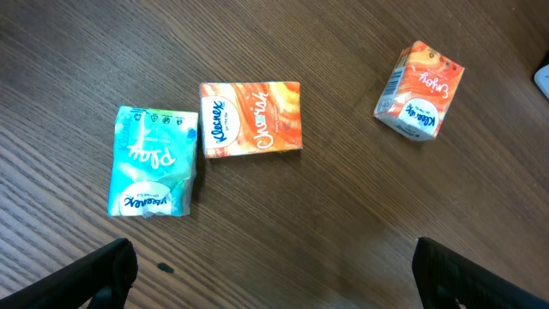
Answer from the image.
Going sideways from the left border of the picture to the teal pack located at (155, 132), would the path cross the orange pack located at (250, 110)'s horizontal position?
Answer:
No
If I tell someone standing where the camera is to look right of the orange pack located at (250, 110) to find the teal pack located at (155, 132), is that correct advice?
Answer:
No
